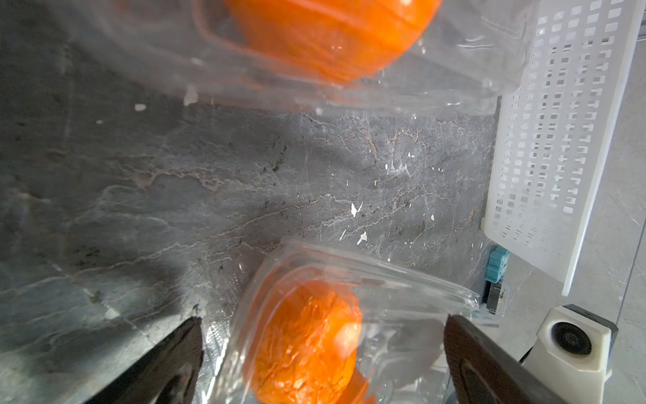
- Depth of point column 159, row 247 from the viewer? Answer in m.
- 0.095m
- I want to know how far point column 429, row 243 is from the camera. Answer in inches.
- 10.1in
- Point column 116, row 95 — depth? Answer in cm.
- 7.8cm
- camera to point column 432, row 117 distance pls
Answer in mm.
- 212mm
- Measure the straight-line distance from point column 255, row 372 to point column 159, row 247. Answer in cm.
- 6.2cm
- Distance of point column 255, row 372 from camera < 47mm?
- no
